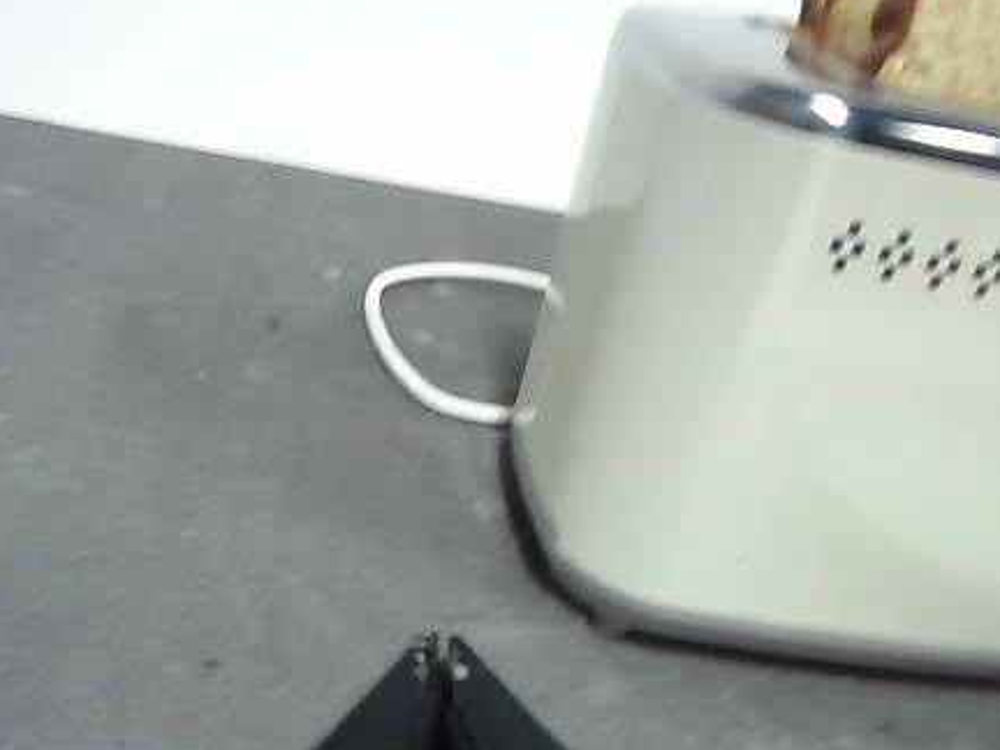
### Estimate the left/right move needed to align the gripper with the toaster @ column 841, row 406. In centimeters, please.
right: 11.4 cm

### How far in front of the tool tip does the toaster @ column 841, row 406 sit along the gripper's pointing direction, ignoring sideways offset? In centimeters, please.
17.0 cm

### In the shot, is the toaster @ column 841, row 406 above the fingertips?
yes

